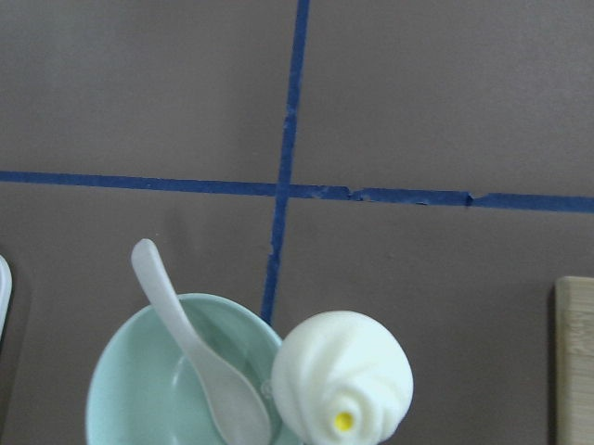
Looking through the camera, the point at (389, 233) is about 28cm away.
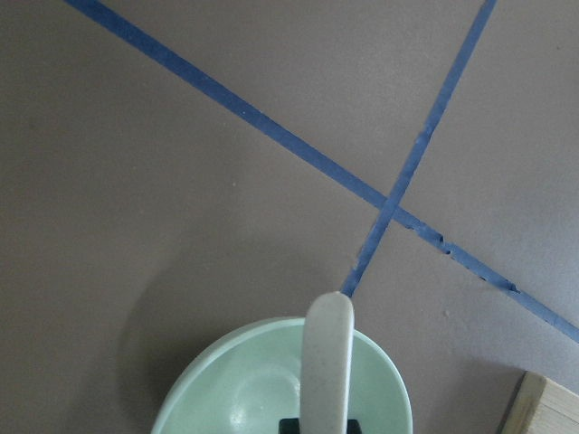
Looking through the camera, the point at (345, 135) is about 27cm away.
